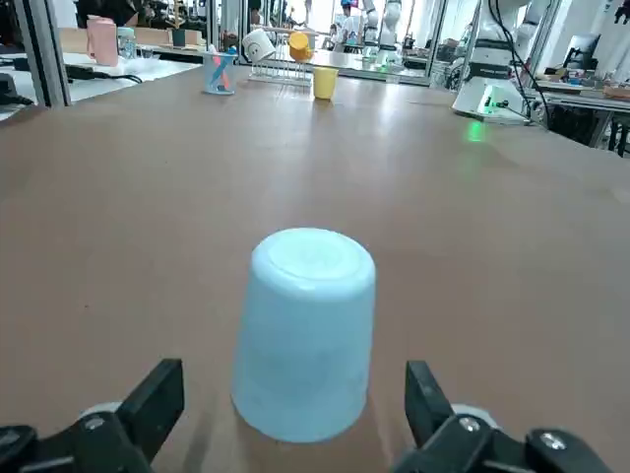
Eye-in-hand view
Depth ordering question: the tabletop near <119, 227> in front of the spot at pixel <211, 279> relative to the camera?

no

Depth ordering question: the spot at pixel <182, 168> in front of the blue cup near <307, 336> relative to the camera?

no

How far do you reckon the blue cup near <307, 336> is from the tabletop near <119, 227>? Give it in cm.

26.0 cm

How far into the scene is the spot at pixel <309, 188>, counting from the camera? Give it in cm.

48.1 cm

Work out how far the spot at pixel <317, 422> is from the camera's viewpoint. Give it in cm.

18.4 cm

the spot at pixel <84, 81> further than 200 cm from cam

no

